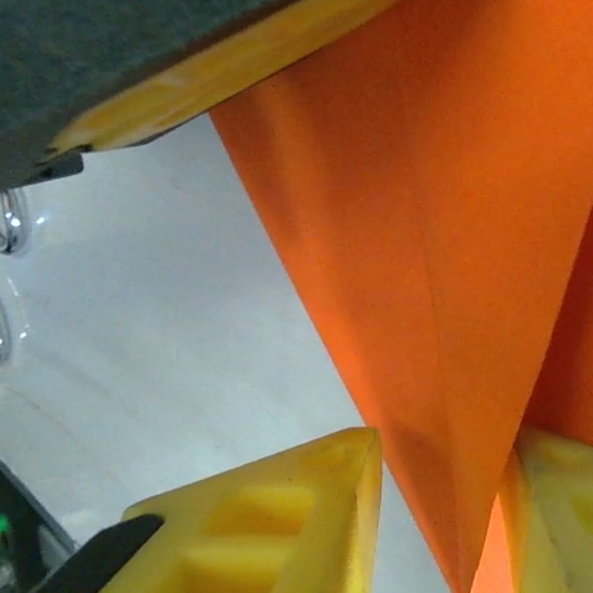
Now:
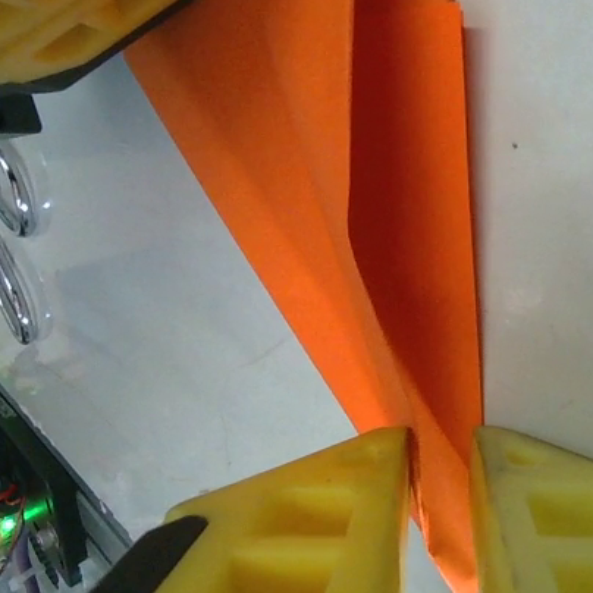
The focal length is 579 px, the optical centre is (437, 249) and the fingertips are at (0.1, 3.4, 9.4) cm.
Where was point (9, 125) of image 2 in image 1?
[55, 174]
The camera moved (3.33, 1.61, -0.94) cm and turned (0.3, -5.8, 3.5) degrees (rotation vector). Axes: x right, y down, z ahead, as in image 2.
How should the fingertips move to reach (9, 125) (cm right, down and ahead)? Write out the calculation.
Match in image 1: (55, 174)
Lens distortion: small
Corrected for the turn = (55, 174) rotated by (-0.3, 5.8, -3.5) degrees = (131, 202)
Disparity in x = 131 - 9 = 122 px
Pixels from centre = 131 - 437 = -306 px
Depth = (focal length · move right - pixels from centre · move ahead) / disparity = (579 · 3.33 - (-306) · (-0.94)) / 122 = (1928.07 - 287.64) / 122 = 1640.43 / 122 = 13.4 cm
Right of the camera ≈ -10.1 cm
Down from the camera ≈ -2.9 cm
Offset = (right, down, depth) - fingertips = (-10.1, -2.9, 13.4) - (0.1, 3.4, 9.4) = (-10.2, -6.3, 4.0) cm
Between the fingers? no
